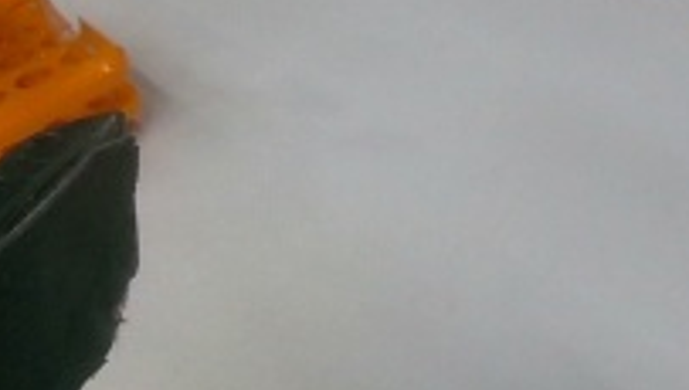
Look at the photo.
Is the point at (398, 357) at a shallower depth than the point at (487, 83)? Yes
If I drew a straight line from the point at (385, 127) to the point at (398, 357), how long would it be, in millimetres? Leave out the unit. 124
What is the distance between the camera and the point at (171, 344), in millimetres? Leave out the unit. 285
